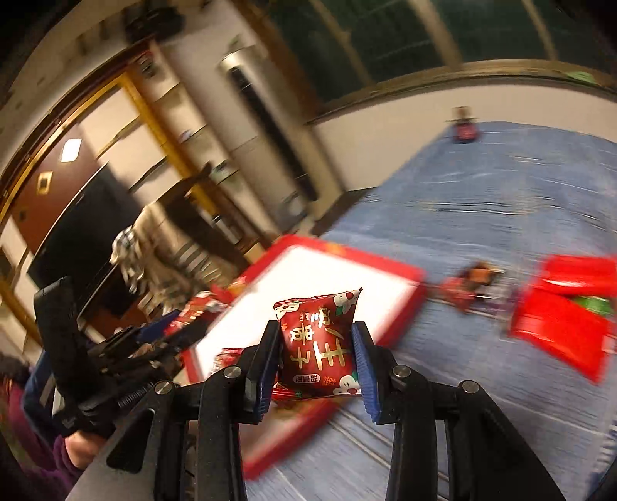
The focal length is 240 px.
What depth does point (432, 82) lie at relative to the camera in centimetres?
88.0

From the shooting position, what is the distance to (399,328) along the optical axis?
19.2 centimetres

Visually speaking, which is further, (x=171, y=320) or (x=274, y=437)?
(x=171, y=320)

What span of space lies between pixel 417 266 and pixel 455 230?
77 millimetres

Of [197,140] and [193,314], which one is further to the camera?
[197,140]

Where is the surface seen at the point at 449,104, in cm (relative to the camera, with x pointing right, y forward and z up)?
(73.1, 91.3, 87.3)

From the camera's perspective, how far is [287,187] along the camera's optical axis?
2125 mm

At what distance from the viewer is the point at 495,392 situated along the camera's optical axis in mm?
122

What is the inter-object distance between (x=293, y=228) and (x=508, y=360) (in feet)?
7.28

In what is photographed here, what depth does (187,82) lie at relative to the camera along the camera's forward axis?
132.7 cm

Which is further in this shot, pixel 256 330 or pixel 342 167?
pixel 342 167

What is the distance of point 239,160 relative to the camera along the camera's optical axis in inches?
70.63

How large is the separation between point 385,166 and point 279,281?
5.244 ft

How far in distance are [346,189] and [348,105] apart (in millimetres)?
887

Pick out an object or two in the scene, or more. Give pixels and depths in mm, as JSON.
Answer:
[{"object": "blue-clothed desk", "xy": [481, 215], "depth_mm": 254}, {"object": "matching red packet", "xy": [317, 347], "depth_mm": 105}]

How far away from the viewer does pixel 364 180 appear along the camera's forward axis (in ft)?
6.27

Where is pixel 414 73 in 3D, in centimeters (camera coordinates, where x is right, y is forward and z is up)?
(61.8, 100.7, 118.2)

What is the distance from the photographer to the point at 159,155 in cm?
145.1
